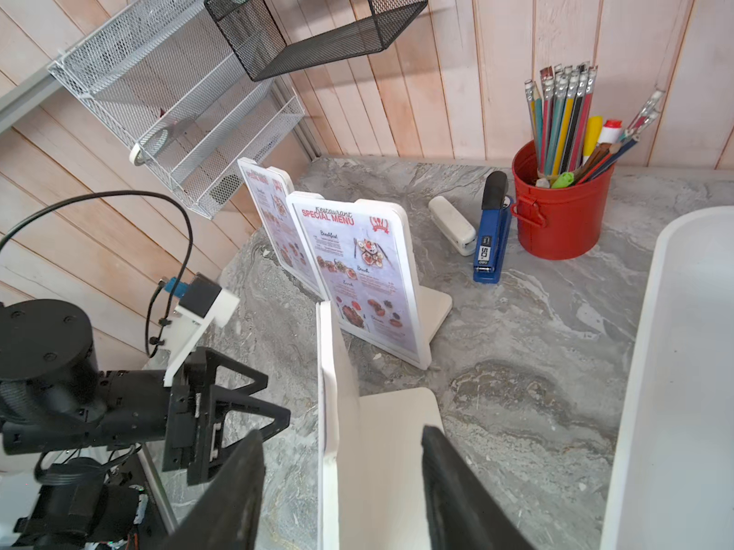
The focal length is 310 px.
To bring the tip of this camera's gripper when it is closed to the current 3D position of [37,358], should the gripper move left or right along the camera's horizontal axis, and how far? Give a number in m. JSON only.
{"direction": "left", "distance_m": 0.198}

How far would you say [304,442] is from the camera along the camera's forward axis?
1.384ft

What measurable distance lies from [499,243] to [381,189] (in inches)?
11.72

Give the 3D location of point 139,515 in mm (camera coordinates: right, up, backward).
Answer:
(-333, -329, -430)

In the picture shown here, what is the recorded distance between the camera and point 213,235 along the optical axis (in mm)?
732

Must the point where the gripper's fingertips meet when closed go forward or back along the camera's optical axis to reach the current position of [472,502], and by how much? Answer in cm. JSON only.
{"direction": "back", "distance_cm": 2.8}

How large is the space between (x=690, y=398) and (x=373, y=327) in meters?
0.314

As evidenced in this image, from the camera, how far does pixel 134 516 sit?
16.50 inches

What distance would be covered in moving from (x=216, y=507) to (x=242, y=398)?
0.717 feet

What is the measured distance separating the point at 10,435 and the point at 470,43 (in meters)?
0.656

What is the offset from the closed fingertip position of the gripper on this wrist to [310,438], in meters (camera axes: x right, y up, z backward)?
(-0.073, -0.160, -0.326)

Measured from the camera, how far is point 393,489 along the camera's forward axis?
35.0cm

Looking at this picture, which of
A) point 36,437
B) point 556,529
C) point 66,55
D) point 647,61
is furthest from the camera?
point 66,55

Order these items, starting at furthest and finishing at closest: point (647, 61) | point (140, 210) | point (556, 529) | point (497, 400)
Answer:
1. point (140, 210)
2. point (647, 61)
3. point (497, 400)
4. point (556, 529)

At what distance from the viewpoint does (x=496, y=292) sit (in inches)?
16.98

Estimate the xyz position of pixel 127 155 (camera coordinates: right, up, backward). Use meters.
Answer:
(-0.478, 0.223, -0.576)

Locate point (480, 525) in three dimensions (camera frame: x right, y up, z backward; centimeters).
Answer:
(2.2, -4.6, -6.3)

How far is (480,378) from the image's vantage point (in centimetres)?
37.9

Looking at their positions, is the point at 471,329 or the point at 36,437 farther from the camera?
the point at 471,329

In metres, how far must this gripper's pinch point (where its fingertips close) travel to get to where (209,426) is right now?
0.203

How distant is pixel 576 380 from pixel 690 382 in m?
0.085

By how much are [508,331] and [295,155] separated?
68.5 cm

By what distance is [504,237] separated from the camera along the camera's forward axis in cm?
45.4

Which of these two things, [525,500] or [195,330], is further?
[525,500]

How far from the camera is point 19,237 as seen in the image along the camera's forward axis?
0.498 meters

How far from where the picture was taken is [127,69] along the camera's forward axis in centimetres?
48.1

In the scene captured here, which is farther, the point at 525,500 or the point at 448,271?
the point at 448,271
